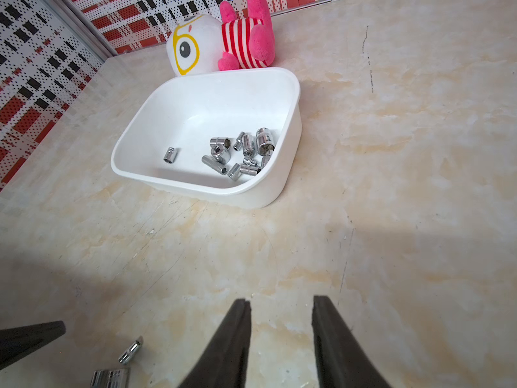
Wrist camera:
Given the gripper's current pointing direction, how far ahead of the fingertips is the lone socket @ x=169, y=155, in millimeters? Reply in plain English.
The fingertips would draw even with the lone socket @ x=169, y=155 after a forward move of 265 mm.

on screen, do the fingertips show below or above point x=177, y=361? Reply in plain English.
The fingertips appear above point x=177, y=361 in the camera image.

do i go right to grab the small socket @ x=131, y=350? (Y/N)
N

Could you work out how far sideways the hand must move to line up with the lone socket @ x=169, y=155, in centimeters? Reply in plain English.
The side-to-side move that centers the gripper on the lone socket @ x=169, y=155 is 17.3 cm to the left.

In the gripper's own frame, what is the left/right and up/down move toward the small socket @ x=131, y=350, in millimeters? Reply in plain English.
The alignment correction needed for the small socket @ x=131, y=350 in gripper coordinates is 153 mm to the left and 150 mm down.

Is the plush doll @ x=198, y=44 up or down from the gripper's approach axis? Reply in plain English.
For pointing at the plush doll @ x=198, y=44, the required vertical shift in gripper coordinates is up.

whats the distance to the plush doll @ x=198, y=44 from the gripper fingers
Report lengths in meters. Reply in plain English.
Measured at the fingertips, my distance to the plush doll @ x=198, y=44 is 0.394 m.

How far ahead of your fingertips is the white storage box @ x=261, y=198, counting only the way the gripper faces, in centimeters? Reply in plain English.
Along the gripper's pointing direction, the white storage box @ x=261, y=198 lies ahead of the fingertips by 14.3 cm.

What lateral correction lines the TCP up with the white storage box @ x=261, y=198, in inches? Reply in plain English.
The sideways correction needed to align the end effector with the white storage box @ x=261, y=198 is 0.7 in to the left.

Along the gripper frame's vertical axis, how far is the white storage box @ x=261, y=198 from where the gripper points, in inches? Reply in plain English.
For the arm to point straight at the white storage box @ x=261, y=198, its up/down shift in the gripper's own frame is 0.9 in down.

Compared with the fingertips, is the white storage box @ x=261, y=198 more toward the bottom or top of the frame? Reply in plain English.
The white storage box @ x=261, y=198 is closer to the top edge than the fingertips.

